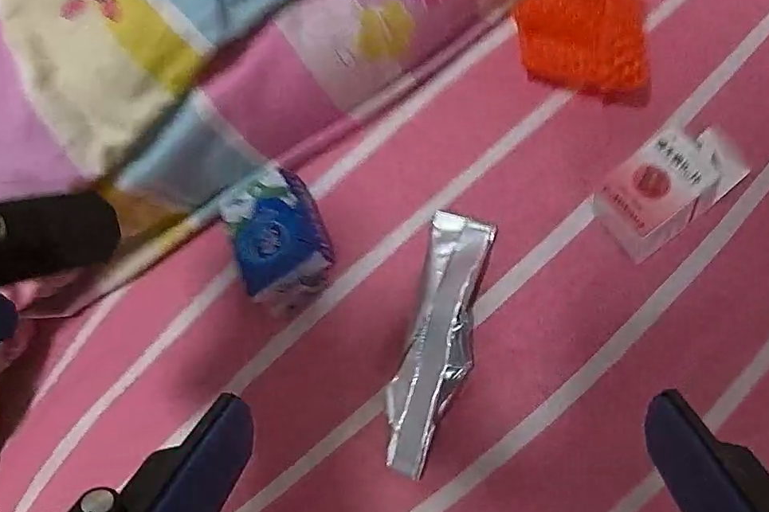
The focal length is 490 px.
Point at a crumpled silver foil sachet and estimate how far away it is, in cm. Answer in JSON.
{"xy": [439, 341], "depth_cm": 24.8}
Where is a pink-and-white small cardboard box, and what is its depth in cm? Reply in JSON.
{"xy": [668, 195], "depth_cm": 22.1}
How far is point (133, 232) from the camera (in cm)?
28.9
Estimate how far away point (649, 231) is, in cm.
22.1
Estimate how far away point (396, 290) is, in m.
0.274
